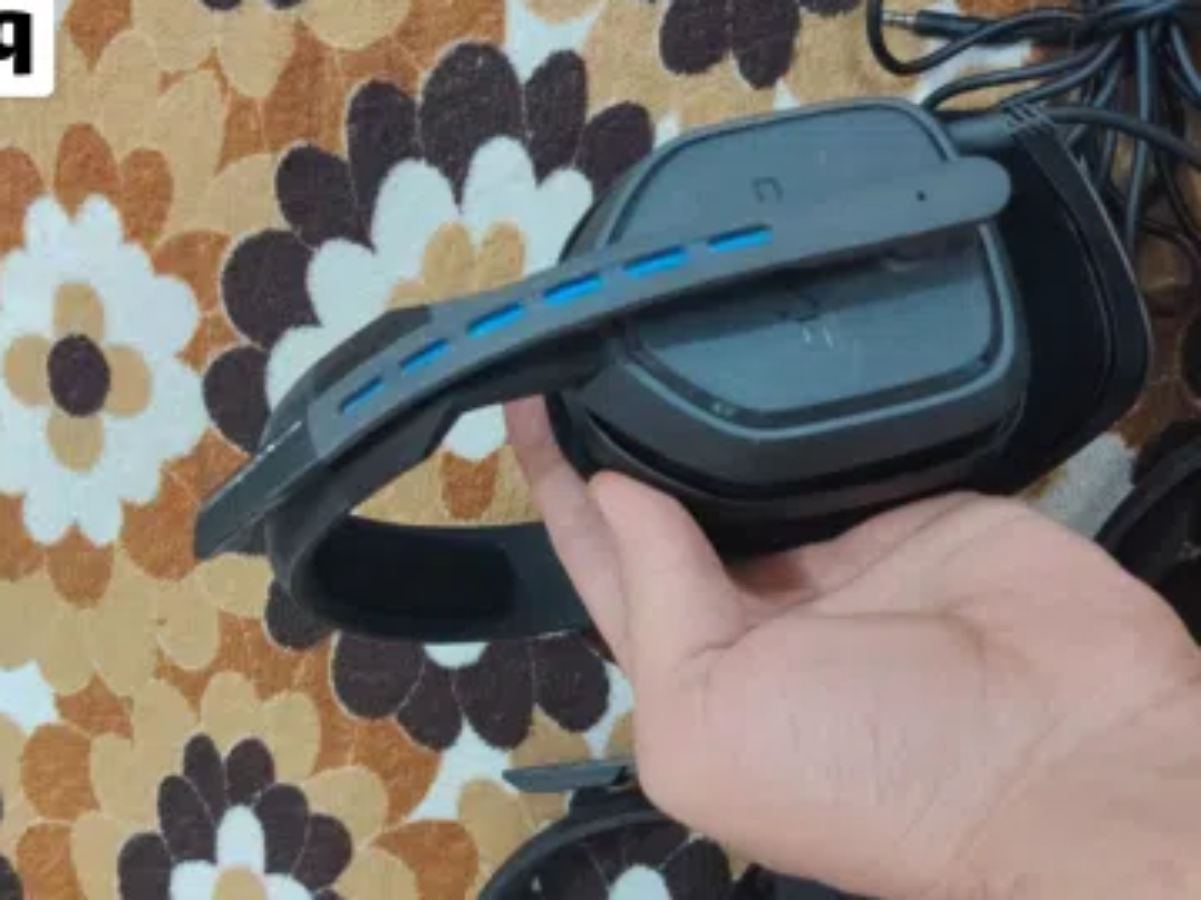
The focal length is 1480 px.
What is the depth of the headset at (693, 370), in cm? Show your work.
Opposite edges: (193, 530), (1122, 232)
Actual size ~ 25.3 cm
Size in the image = sqrt((1122 - 193)**2 + (530 - 232)**2) = 976 px
Distance = focal length * actual size / size in the image = 1480 * 25.3 / 976 = 38.4 cm
